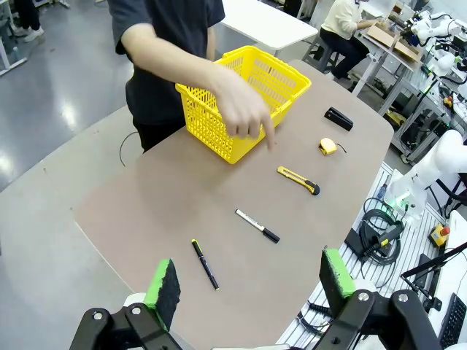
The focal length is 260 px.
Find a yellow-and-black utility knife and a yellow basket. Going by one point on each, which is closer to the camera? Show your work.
Yellow-and-black utility knife: pixel (298, 180), depth ~ 78.4 cm
Yellow basket: pixel (206, 119), depth ~ 65.8 cm
Comparison: 65.8 < 78.4
Closer: yellow basket
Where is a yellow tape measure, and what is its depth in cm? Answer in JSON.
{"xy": [327, 146], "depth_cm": 87.7}
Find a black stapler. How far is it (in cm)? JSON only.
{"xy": [339, 119], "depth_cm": 96.7}
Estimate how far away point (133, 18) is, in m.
0.507
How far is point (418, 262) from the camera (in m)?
0.916
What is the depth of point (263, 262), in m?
0.637
